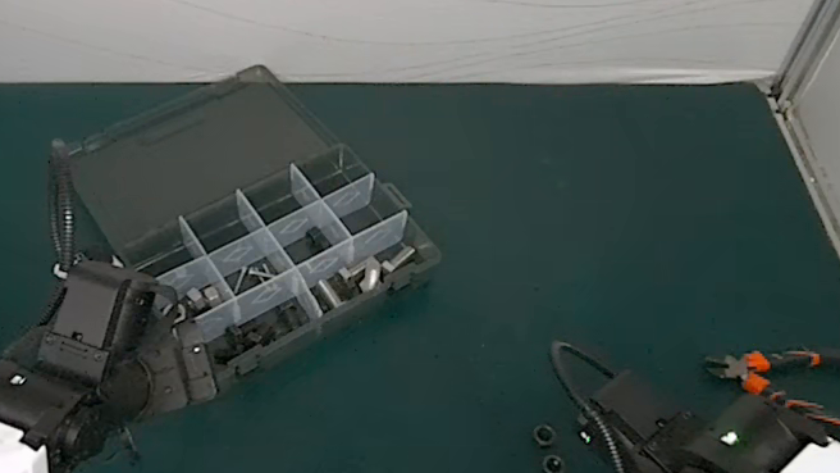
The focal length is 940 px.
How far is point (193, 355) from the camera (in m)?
0.780
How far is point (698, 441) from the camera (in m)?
0.593
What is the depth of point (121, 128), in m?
1.190
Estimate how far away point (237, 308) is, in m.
0.988
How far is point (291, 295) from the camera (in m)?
1.028
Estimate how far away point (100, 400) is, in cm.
63.5
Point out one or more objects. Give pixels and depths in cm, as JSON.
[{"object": "clear plastic organizer box", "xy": [251, 217], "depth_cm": 105.5}, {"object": "orange black side cutters", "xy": [751, 369], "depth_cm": 96.8}]
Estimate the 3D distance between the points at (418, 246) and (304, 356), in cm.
18.6
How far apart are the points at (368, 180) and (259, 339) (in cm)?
23.1
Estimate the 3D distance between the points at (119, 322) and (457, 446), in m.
0.425
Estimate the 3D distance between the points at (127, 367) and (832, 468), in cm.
48.3
